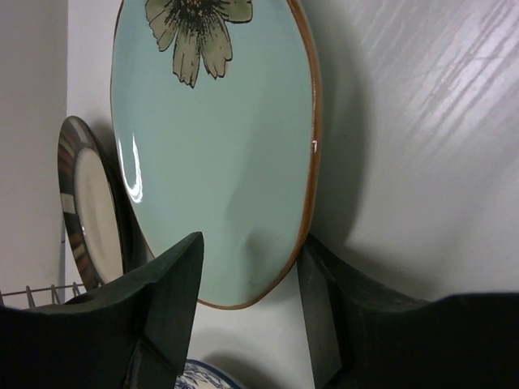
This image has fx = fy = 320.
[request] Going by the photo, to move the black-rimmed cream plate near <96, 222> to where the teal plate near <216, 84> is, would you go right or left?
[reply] right
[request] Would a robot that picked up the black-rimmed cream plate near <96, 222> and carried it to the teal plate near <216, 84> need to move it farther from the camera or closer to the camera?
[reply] closer
